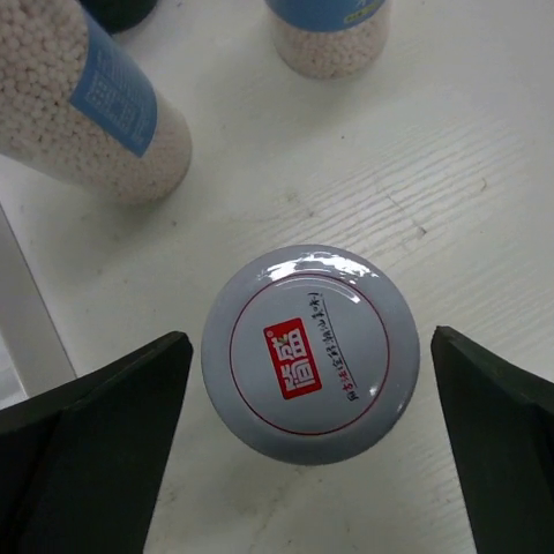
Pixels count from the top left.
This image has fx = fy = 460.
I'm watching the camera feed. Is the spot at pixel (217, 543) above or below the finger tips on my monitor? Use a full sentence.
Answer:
The spot at pixel (217, 543) appears below the finger tips in the photo.
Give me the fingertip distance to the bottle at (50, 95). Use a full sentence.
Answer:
Right now, the bottle at (50, 95) is 10.7 cm from the gripper tips.
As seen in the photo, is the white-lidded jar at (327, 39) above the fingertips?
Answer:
Yes.
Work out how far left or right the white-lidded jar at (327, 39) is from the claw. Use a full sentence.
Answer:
The lateral offset of the white-lidded jar at (327, 39) from the gripper fingertips is 0.7 cm right.
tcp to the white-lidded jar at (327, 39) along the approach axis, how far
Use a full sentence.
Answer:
In the pointing direction, the distance still to close between the jaws and the white-lidded jar at (327, 39) is 12.8 cm.
